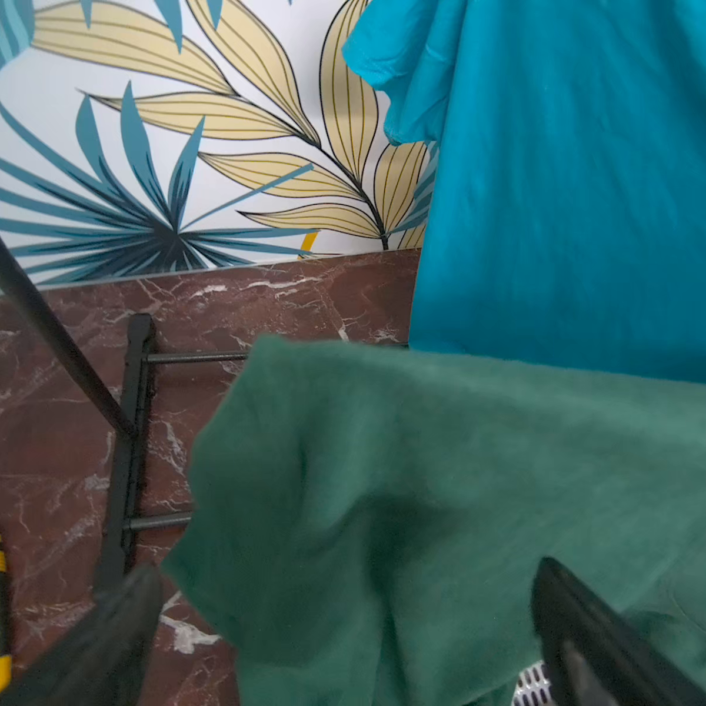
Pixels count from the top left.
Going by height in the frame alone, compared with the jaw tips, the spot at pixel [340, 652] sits lower.
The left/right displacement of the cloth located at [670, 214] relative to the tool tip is 19.5 cm right.
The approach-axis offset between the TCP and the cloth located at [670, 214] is 18.4 cm.
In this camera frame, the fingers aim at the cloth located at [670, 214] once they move up.
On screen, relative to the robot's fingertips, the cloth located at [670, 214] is higher.
